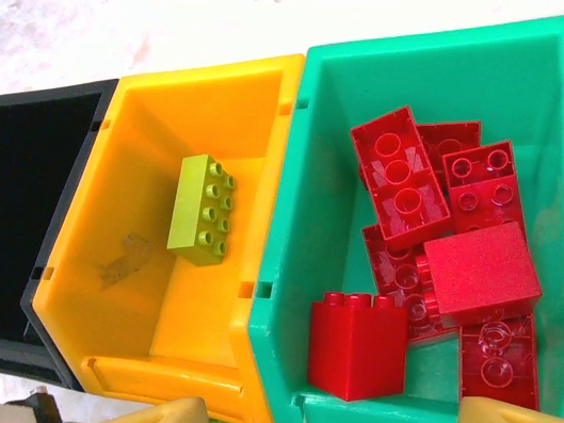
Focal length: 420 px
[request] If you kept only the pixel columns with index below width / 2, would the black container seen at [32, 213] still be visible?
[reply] Yes.
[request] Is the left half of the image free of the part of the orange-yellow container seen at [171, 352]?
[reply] No.
